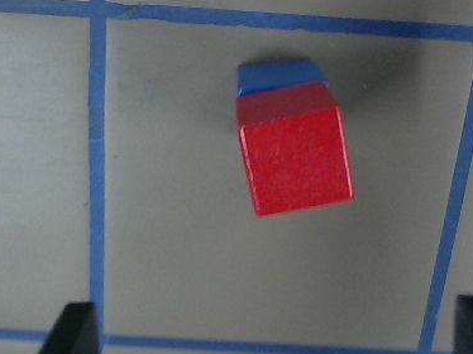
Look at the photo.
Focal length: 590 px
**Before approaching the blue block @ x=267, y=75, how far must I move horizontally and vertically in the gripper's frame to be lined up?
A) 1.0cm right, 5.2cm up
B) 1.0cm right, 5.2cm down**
A

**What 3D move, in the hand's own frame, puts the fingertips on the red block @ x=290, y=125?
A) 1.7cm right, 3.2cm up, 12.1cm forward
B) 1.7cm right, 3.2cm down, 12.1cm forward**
A

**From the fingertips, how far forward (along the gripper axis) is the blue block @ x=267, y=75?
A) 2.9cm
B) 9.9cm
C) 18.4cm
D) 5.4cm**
C

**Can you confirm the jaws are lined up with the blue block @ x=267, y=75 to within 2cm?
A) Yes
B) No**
B

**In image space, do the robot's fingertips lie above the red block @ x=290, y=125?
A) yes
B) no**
B

